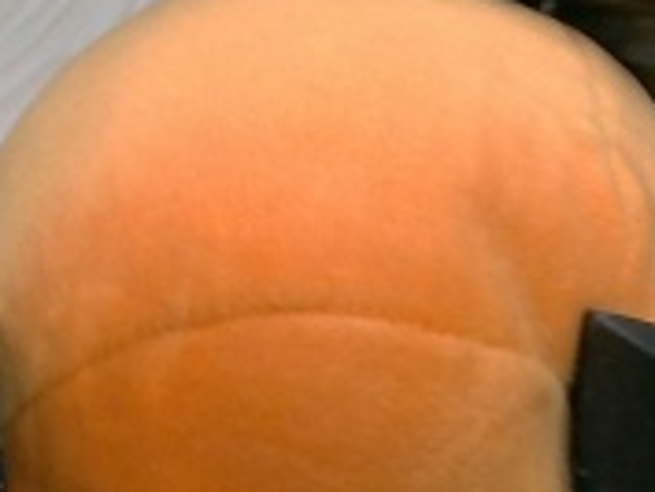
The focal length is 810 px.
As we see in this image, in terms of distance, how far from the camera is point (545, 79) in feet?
0.330

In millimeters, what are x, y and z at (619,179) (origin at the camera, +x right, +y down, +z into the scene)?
(33, -7, 98)

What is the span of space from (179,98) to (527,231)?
0.042 meters

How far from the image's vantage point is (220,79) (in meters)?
0.092

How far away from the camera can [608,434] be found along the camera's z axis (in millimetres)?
89

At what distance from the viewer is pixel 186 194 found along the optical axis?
8.7cm

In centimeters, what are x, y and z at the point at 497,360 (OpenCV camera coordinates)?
(1.8, 1.3, 8.9)

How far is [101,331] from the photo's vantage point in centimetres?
8.6

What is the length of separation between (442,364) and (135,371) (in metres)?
0.033

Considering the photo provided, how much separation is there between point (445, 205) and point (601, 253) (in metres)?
0.020

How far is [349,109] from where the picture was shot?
9.2cm

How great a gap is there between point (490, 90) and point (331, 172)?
0.072ft

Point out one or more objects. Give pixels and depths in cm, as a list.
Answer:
- ball (334, 234): 8.7 cm

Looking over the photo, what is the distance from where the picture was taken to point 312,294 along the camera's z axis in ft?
0.280

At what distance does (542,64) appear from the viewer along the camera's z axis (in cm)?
10.2
